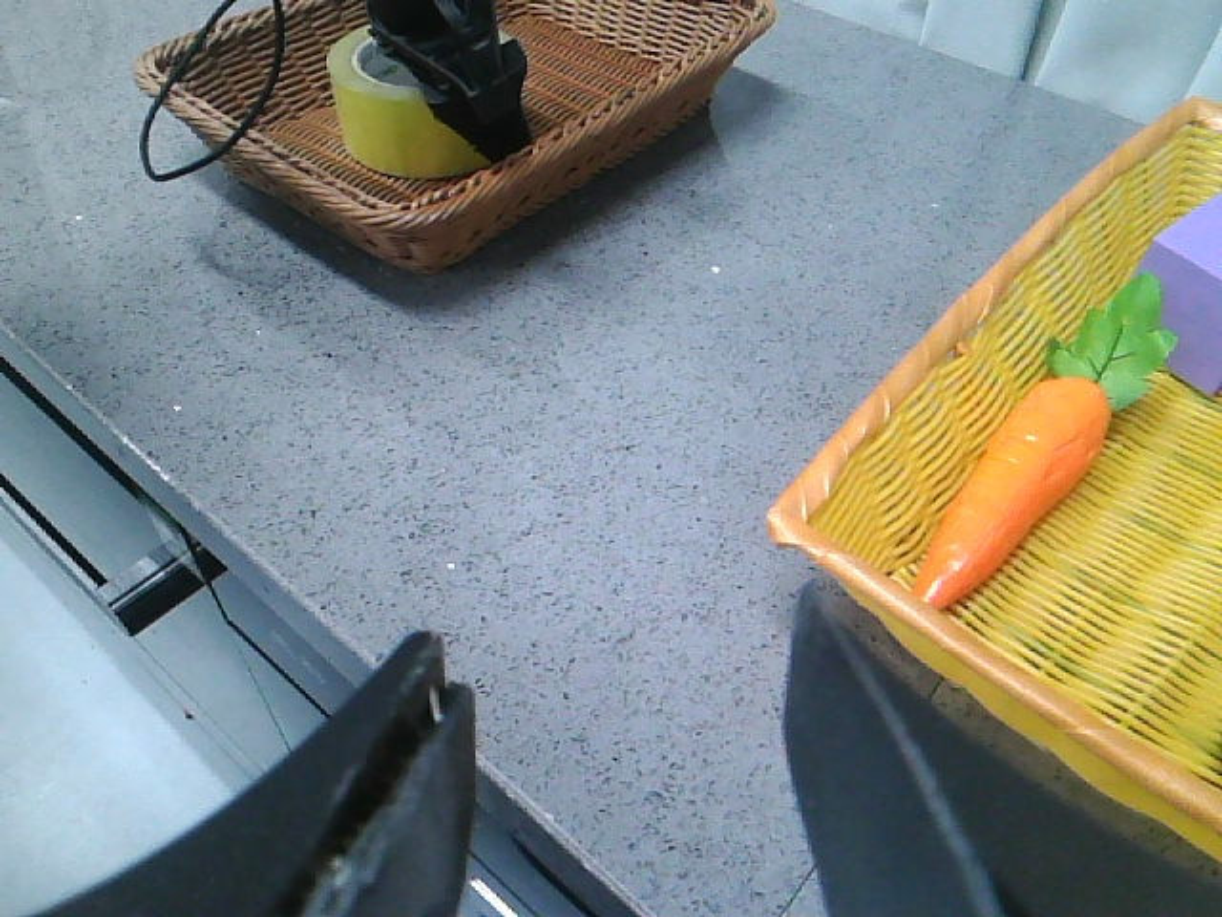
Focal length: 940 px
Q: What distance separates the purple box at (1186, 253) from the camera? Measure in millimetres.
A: 424 millimetres
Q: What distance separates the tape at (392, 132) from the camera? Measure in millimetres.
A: 535 millimetres
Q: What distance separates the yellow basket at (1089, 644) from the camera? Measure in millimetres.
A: 361 millimetres
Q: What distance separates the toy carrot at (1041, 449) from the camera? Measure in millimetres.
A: 385 millimetres
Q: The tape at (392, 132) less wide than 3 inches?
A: no
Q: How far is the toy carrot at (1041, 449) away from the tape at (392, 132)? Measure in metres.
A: 0.38 metres
